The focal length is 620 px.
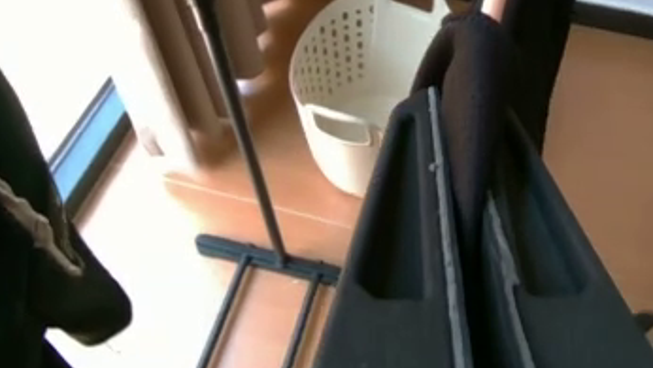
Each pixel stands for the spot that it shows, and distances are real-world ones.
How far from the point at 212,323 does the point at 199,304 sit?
0.055m

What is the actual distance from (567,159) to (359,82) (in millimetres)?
553

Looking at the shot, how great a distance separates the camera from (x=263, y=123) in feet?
5.275

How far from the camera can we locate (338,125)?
1183 mm

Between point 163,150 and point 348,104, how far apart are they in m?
0.453

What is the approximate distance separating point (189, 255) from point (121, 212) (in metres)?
0.209

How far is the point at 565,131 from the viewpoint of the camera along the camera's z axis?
4.956 ft

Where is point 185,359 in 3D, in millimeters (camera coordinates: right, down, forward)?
(-278, 352, 1310)

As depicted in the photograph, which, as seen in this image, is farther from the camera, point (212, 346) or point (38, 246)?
point (212, 346)

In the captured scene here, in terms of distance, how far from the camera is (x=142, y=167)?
156.5 cm

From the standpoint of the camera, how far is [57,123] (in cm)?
141.4

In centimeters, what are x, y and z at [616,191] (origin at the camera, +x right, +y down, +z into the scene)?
(69.9, 2.0, 140.9)

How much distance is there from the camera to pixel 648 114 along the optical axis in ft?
4.965

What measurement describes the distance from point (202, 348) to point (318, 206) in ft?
1.296

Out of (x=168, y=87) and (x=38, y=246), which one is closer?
(x=38, y=246)

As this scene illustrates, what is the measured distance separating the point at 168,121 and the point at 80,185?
1.010ft

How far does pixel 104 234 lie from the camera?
58.03 inches

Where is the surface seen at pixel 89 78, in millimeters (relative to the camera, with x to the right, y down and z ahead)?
(-531, -243, 1450)

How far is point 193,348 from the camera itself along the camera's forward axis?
1.320 m

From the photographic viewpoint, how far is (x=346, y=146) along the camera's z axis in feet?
3.988
